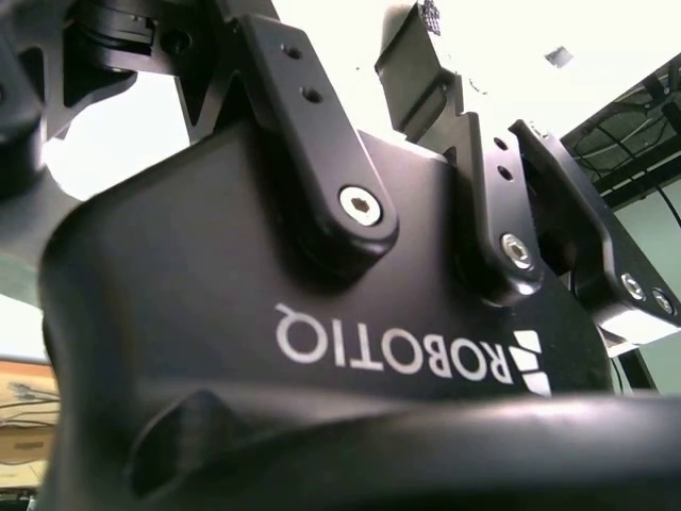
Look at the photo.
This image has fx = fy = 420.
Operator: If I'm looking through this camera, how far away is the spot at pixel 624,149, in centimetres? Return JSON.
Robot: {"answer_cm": 134.6}
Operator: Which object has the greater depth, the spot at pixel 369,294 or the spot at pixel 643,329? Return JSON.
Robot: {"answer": "spot at pixel 643,329"}
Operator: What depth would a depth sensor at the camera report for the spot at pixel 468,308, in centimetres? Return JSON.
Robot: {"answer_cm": 8.3}
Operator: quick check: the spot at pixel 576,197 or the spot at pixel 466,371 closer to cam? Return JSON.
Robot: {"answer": "spot at pixel 466,371"}
